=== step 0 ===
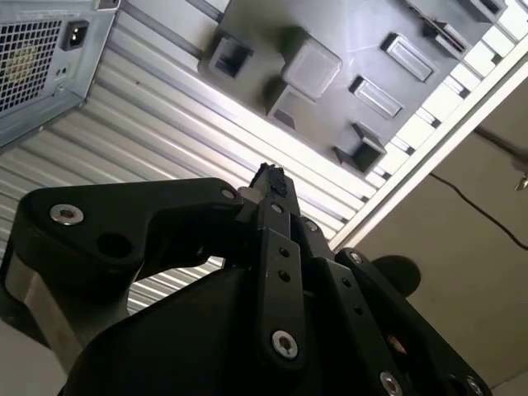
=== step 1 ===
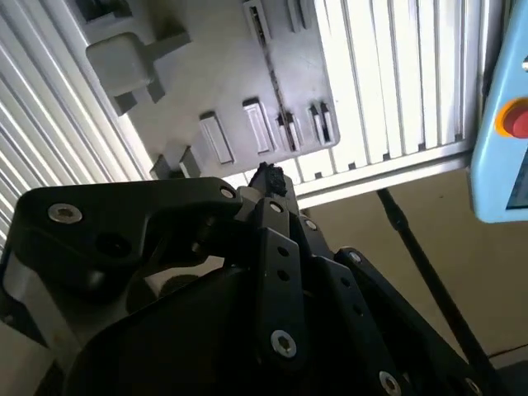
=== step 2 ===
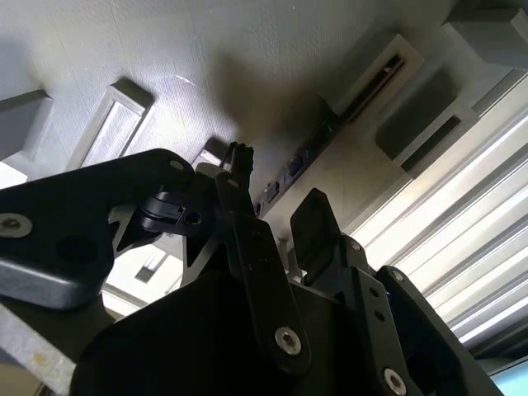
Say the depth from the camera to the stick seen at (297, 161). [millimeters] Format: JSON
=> {"estimate_mm": 158}
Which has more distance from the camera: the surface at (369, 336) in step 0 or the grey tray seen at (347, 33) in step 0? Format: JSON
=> {"estimate": "grey tray seen at (347, 33) in step 0"}
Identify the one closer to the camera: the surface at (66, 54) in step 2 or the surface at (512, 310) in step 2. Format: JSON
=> {"estimate": "surface at (66, 54) in step 2"}
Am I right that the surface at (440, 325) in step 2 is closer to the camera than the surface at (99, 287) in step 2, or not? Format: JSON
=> {"estimate": false}
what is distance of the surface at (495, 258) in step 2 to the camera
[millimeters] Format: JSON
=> {"estimate_mm": 205}
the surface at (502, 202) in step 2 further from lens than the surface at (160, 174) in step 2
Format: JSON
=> {"estimate": true}
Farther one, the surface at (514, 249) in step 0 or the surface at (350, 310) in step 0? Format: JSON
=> {"estimate": "surface at (514, 249) in step 0"}
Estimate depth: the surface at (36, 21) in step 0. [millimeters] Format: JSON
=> {"estimate_mm": 219}
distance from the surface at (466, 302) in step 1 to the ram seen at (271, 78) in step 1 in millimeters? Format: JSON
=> {"estimate_mm": 1695}
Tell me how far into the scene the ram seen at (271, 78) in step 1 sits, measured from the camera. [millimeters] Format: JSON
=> {"estimate_mm": 319}
